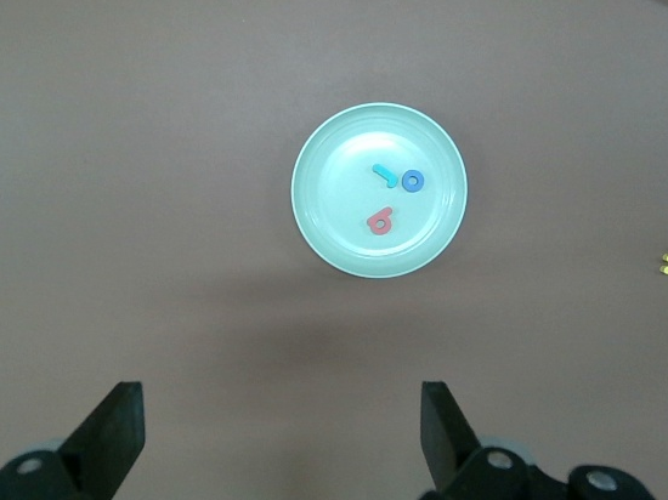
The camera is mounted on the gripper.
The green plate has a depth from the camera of 545mm.
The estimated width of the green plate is 196mm.
